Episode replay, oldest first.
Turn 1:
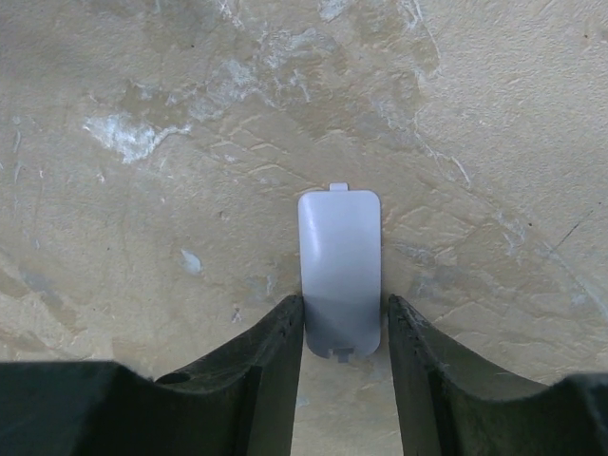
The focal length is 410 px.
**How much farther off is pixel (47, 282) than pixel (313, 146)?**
Along the viewing axis, pixel (47, 282) lies beyond pixel (313, 146) by 0.030 metres.

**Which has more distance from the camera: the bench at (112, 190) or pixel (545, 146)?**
Of pixel (545, 146) and the bench at (112, 190), the one farther from the camera is the bench at (112, 190).

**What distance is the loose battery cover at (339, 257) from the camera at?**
The distance from the camera to the loose battery cover at (339, 257) is 0.142 metres.

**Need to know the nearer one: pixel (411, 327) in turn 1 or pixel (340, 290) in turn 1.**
Of pixel (411, 327) in turn 1 and pixel (340, 290) in turn 1, the shallower in depth is pixel (411, 327) in turn 1.

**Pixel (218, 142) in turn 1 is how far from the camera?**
As far as I can tell, pixel (218, 142) in turn 1 is 0.139 metres from the camera.

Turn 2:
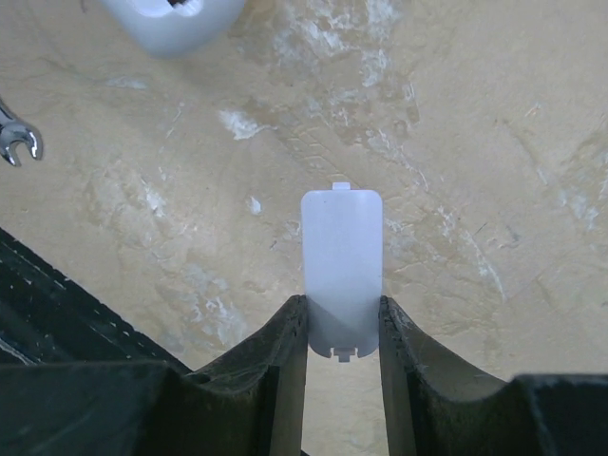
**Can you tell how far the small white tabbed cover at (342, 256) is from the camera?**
As far as I can tell, the small white tabbed cover at (342, 256) is 0.141 metres from the camera.

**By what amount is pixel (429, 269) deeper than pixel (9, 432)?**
The depth of pixel (429, 269) minus the depth of pixel (9, 432) comes out to 0.208 metres.

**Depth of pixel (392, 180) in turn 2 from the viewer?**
Pixel (392, 180) in turn 2 lies at roughly 0.237 metres from the camera.

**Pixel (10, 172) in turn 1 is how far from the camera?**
Pixel (10, 172) in turn 1 has a depth from the camera of 0.153 metres.

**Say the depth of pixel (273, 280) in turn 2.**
The depth of pixel (273, 280) in turn 2 is 0.254 metres.

